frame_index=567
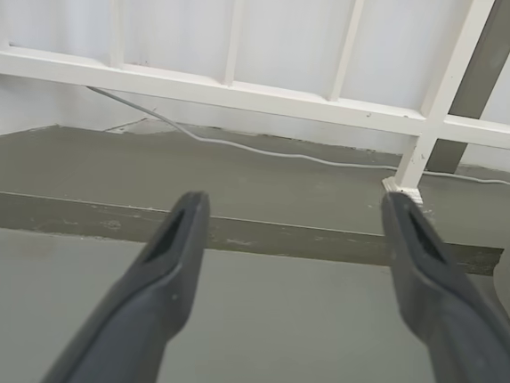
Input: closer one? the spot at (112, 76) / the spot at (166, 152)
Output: the spot at (112, 76)
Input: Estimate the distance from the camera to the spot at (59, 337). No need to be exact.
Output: 61 cm
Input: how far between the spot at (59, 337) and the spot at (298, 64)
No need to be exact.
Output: 73 cm
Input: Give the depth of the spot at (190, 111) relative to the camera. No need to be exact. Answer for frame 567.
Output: 102 cm
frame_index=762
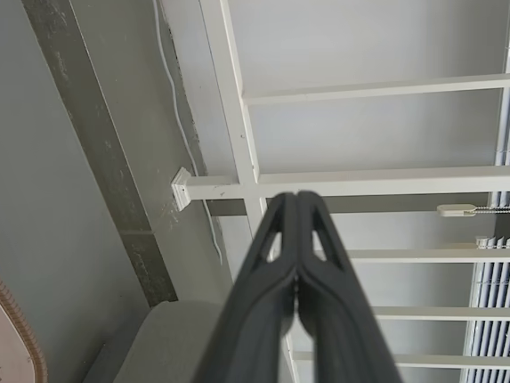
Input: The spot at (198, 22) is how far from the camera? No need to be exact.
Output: 98 cm
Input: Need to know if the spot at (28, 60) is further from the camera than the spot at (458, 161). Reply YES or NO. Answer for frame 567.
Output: NO
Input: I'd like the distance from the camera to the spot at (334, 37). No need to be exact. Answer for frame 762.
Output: 96 cm
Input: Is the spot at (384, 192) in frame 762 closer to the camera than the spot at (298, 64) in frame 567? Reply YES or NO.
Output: YES
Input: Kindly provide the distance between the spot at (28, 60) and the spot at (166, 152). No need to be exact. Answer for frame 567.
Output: 29 cm
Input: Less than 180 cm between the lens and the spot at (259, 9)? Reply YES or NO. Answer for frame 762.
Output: YES
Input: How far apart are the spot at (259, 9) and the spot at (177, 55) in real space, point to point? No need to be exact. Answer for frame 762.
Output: 22 cm
